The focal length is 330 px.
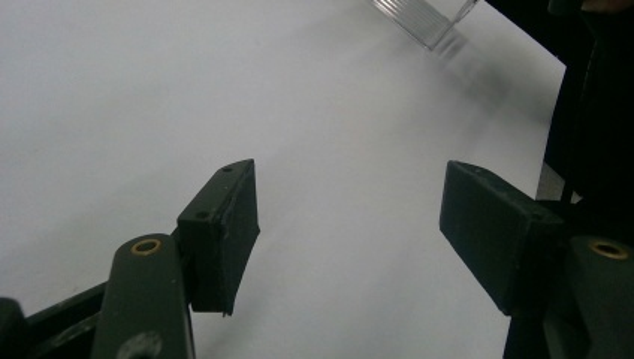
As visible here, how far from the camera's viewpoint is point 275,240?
0.17m

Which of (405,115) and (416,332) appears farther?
(405,115)

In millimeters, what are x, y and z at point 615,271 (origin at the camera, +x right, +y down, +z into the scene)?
(56, 17, 60)

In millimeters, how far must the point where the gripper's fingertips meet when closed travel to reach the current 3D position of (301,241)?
71

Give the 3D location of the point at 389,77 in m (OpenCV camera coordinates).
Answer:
(0.063, -0.089, 0.282)

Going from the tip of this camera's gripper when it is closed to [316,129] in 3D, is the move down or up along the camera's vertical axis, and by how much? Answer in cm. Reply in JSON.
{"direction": "up", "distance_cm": 3.6}

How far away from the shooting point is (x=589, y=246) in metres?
0.07

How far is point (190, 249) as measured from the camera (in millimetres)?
71

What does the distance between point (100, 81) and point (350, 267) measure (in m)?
0.17

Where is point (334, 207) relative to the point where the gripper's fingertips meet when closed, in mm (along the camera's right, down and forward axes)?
(0, 14, 80)

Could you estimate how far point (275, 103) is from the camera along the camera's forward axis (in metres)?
0.21

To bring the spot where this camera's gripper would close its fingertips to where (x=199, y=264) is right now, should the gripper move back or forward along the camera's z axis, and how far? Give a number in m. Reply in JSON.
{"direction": "back", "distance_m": 0.040}

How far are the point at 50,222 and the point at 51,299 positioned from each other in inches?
1.26

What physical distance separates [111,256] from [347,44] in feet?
0.78

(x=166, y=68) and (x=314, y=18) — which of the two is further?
(x=314, y=18)

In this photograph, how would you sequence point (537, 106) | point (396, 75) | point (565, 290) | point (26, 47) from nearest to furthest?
point (565, 290), point (26, 47), point (396, 75), point (537, 106)

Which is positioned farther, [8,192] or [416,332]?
[416,332]

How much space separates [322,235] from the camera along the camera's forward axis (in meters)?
0.18

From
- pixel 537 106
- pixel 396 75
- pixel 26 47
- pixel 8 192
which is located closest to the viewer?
pixel 8 192

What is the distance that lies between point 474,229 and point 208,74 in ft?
0.59

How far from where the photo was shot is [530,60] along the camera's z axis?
425mm

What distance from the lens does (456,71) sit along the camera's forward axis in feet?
1.10

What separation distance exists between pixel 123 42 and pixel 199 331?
170mm

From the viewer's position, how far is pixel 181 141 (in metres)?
0.17

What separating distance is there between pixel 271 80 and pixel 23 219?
6.05 inches

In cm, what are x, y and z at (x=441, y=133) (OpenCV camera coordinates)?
(10.4, -3.8, 27.1)

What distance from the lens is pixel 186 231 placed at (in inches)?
2.77
